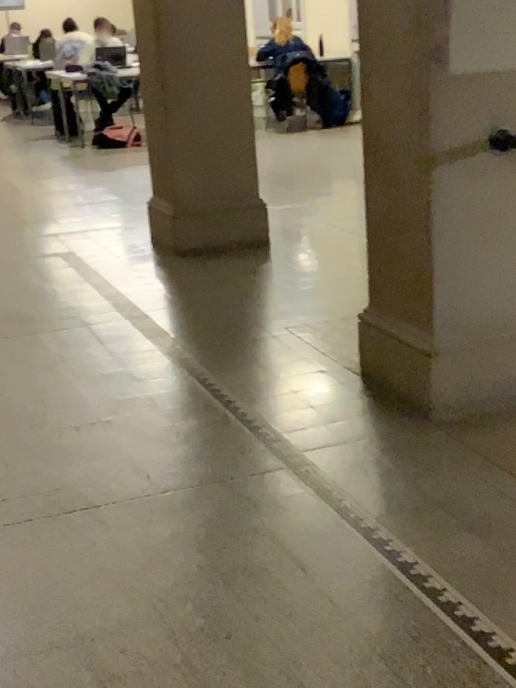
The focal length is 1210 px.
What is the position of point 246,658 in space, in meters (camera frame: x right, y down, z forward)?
(-0.03, 0.72, 2.74)

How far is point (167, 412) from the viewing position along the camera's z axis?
4.46 meters

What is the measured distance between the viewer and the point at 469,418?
4.11m

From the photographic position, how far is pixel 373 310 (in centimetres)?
441

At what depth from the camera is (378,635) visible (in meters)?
2.79

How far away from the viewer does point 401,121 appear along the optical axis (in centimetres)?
402

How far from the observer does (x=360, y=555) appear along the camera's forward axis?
320 centimetres

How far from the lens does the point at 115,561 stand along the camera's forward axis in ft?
10.8

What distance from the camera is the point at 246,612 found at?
2948 mm

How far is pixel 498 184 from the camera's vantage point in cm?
405
